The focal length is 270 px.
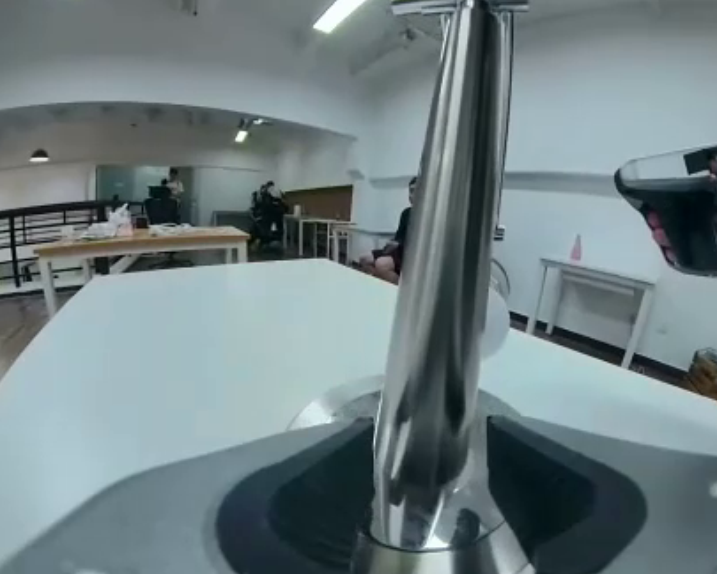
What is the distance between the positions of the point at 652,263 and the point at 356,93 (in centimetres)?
439.9

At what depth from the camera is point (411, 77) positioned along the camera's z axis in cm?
304.9

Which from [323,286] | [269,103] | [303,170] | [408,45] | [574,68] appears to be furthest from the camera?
[303,170]

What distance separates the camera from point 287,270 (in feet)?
2.270

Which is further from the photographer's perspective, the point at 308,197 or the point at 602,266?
the point at 308,197

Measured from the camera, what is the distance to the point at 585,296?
1731mm

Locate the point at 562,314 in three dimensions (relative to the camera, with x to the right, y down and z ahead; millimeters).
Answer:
(1806, 258, 1929)

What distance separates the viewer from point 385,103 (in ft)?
11.743

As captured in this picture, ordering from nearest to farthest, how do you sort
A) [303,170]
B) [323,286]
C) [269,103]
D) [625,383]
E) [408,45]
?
[625,383] < [323,286] < [408,45] < [269,103] < [303,170]

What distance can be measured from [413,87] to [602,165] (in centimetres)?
267.2

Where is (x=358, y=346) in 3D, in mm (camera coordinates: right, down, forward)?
(-1, 72, 323)

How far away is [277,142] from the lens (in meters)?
6.070

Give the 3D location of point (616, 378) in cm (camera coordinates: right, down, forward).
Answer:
(29.0, 11.0, 20.6)

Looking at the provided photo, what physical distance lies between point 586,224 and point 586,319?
84.4cm

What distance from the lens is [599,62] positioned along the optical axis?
3.924 ft

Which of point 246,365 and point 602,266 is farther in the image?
point 602,266

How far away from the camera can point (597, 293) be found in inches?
64.24

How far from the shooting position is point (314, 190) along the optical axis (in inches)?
228.04

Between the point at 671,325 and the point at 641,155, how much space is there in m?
1.355

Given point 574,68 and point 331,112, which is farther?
point 331,112

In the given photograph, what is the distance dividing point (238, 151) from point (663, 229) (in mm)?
7153

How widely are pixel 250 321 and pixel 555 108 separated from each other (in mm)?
2728

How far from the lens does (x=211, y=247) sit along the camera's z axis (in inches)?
59.43
